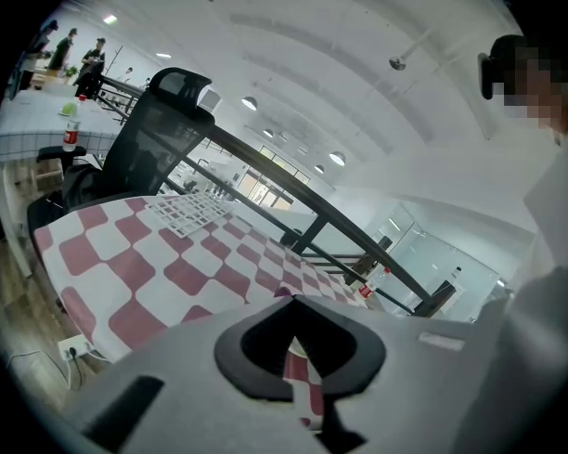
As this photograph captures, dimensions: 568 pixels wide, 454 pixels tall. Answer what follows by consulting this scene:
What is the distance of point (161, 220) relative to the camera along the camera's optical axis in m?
0.33

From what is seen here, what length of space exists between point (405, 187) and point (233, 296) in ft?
12.07

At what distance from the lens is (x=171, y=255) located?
27.7 centimetres

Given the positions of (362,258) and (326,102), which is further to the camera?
(326,102)

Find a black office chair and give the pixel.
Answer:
(165, 123)

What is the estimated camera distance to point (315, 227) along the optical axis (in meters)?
0.76

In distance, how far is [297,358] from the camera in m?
0.24

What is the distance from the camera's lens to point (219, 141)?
622 mm

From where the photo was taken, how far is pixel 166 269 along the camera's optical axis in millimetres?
244

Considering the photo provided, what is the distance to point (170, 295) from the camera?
0.685 ft

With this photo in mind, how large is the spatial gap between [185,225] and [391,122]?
438.1 cm

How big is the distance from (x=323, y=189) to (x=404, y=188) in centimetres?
322.0

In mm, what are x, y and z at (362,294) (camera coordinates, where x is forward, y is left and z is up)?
(667, -434, -377)

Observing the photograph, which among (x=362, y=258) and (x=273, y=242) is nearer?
(x=273, y=242)

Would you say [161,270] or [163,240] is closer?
[161,270]

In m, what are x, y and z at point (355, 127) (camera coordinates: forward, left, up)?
(3.339, -2.040, 2.931)

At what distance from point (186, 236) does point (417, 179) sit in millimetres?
3698

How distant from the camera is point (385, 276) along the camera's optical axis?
630mm
